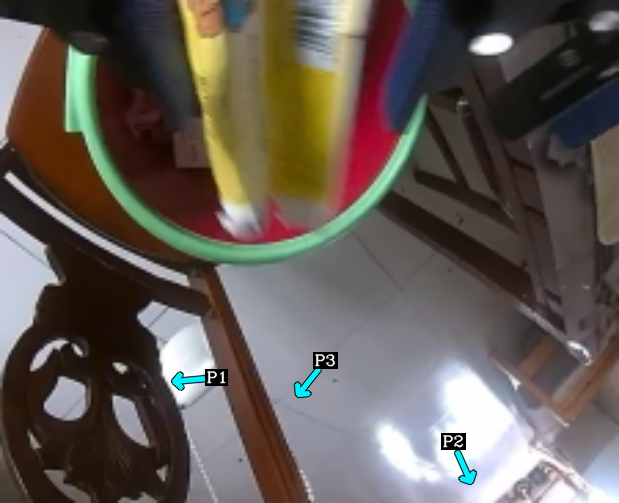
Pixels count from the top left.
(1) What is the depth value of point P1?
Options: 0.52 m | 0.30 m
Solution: 0.52 m
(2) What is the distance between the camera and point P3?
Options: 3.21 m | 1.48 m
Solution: 1.48 m
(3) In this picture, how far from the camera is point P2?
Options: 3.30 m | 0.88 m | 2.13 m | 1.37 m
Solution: 3.30 m
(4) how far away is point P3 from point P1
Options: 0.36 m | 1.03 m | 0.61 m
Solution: 1.03 m
